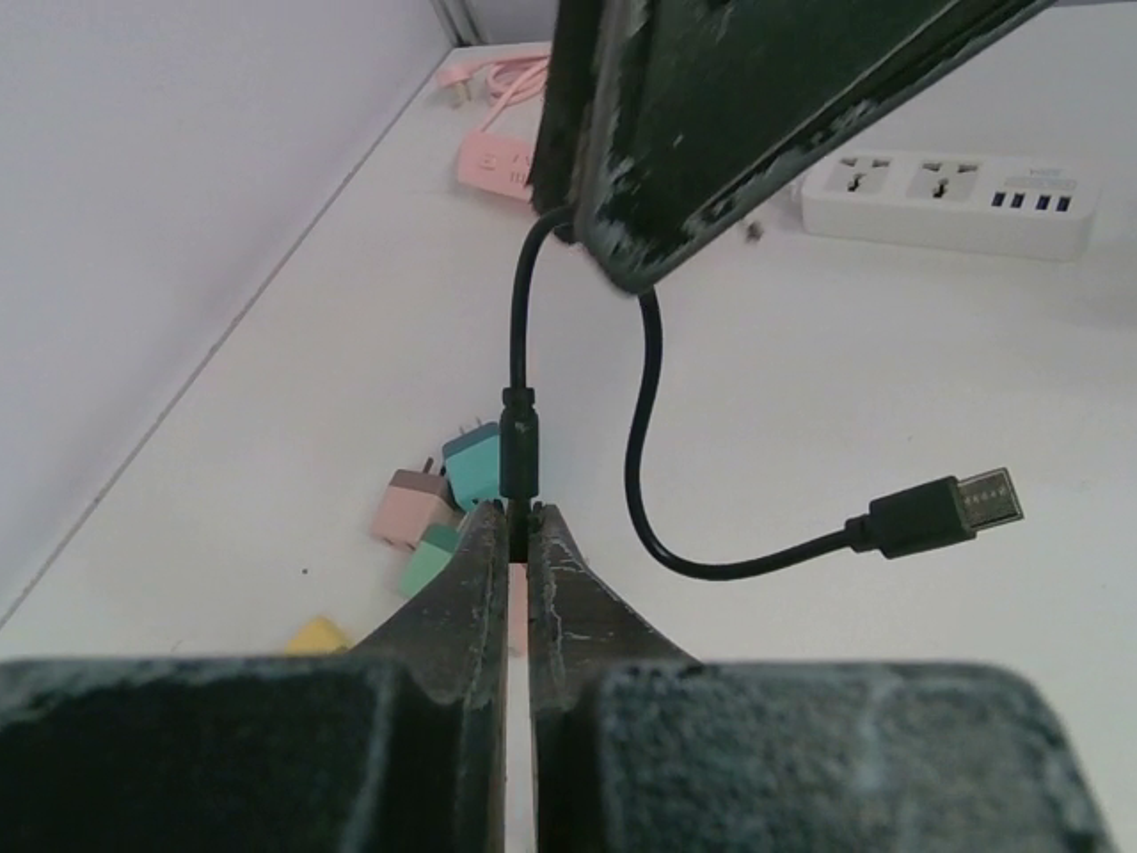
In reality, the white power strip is 0.055 metres wide.
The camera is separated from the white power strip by 0.433 metres.
